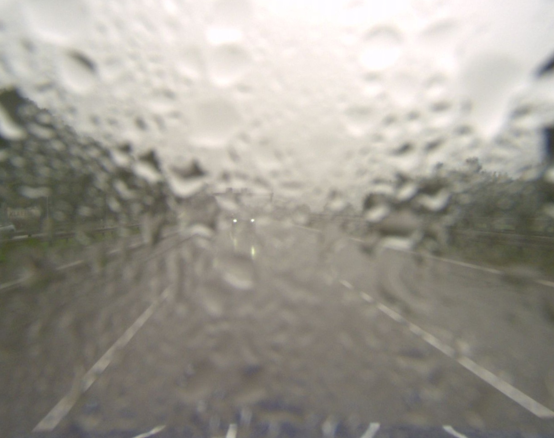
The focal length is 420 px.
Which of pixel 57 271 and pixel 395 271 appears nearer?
pixel 395 271

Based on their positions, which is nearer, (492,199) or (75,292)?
(75,292)

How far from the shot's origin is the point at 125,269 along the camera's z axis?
40.0 feet

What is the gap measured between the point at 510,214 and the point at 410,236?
67.7 m

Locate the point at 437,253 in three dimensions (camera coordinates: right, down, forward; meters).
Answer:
(5.18, 1.13, 14.55)

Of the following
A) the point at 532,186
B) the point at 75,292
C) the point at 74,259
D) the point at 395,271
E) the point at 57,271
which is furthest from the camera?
the point at 532,186

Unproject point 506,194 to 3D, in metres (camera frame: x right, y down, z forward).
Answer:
(39.89, -4.35, 79.10)

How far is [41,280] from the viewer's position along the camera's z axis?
33.7 feet

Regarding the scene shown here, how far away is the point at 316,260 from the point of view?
13.5 m

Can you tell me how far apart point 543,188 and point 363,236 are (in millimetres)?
63483

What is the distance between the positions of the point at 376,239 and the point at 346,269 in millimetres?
10664

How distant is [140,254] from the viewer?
16658mm

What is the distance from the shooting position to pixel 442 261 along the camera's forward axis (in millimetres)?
12777

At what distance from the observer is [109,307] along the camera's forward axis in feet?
23.8

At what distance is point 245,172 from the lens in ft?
8.96

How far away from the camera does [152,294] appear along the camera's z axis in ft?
27.1

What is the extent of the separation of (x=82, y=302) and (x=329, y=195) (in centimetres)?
665

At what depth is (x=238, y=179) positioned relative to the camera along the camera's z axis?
2710 mm

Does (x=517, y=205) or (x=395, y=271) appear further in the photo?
(x=517, y=205)

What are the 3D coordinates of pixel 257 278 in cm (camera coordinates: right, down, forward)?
(-55, 141, 995)

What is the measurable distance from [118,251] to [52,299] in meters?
10.5

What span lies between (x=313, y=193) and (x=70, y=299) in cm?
694

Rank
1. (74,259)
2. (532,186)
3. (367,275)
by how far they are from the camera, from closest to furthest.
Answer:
(367,275) → (74,259) → (532,186)
